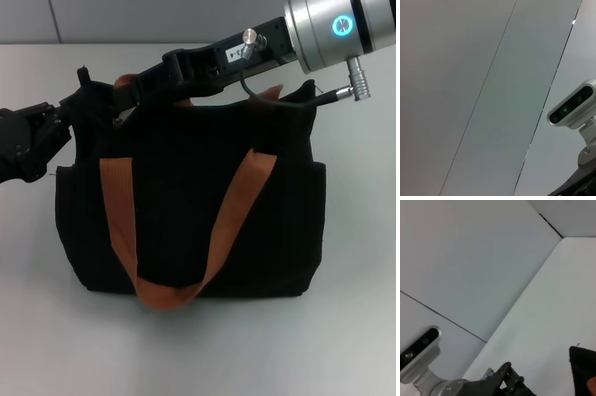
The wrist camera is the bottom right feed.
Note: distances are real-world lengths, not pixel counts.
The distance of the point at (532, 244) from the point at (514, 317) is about 225 millimetres.
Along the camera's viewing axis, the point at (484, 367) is 682 millimetres out.
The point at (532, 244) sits 736 millimetres from the camera.
